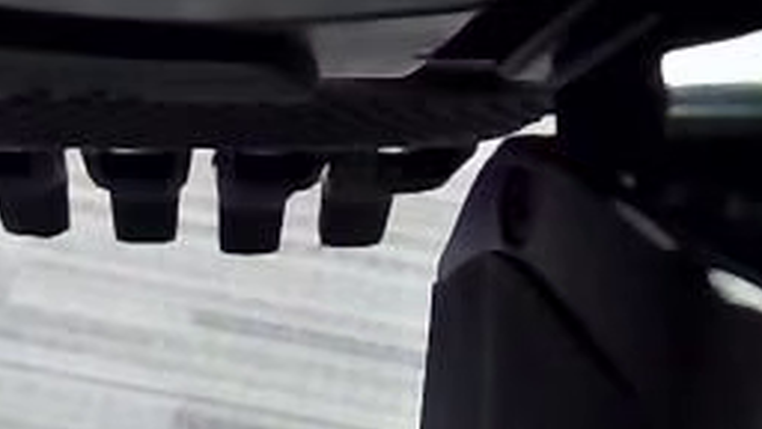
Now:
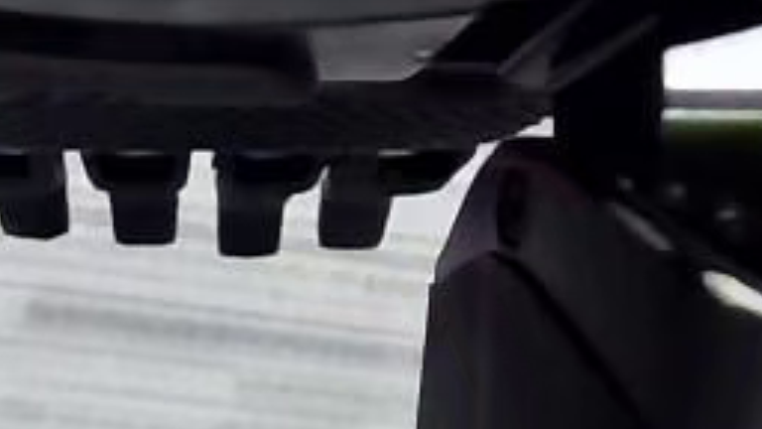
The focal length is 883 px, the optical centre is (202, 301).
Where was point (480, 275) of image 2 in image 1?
on the gripper
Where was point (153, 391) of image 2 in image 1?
out of view
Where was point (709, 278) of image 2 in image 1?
on the gripper
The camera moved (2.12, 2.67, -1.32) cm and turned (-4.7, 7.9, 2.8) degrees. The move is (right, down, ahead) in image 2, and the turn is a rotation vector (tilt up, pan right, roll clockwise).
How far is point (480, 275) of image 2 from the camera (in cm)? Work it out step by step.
In image 1: it moves with the camera, so can't triangulate
Estimated depth ≈ 7.3 cm
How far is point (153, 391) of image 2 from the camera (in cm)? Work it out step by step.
In image 1: out of view, so can't triangulate
Estimated depth ≈ 57.5 cm
